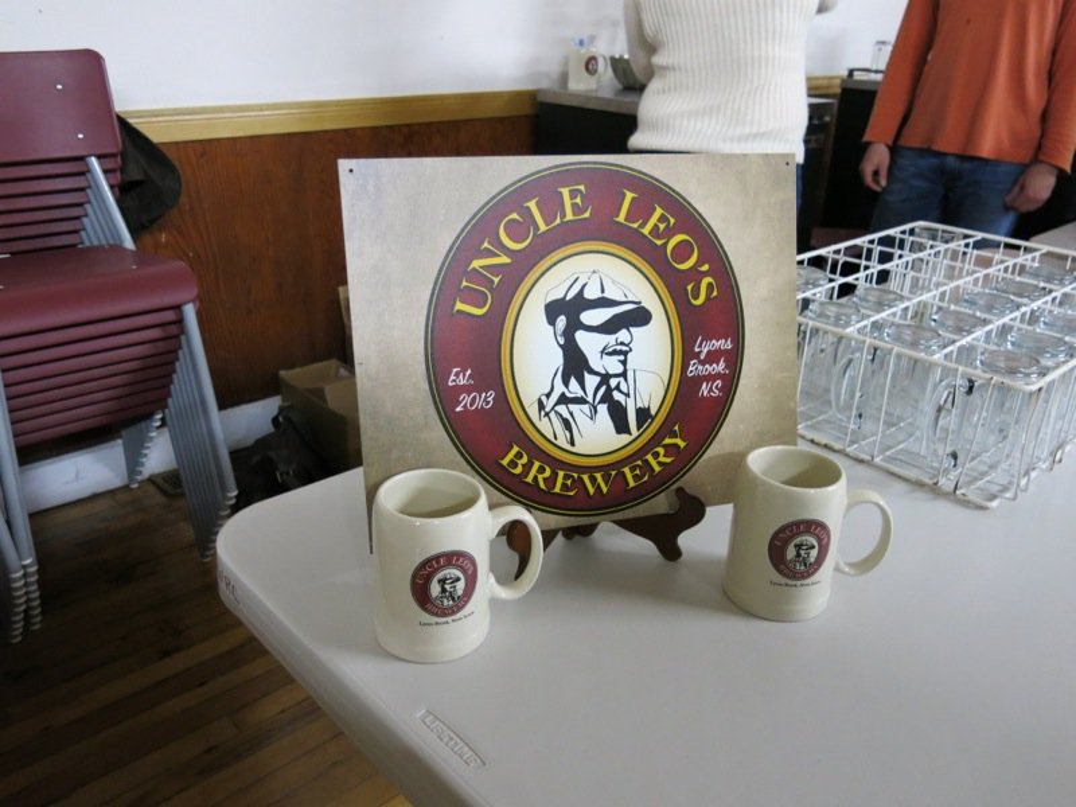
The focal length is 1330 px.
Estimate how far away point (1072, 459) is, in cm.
132.6
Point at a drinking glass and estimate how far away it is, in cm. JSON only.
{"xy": [830, 369], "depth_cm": 137.1}
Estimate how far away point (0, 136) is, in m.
1.908
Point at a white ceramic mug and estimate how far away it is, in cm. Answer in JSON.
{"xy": [440, 562], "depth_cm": 111.0}
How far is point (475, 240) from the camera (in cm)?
114.7
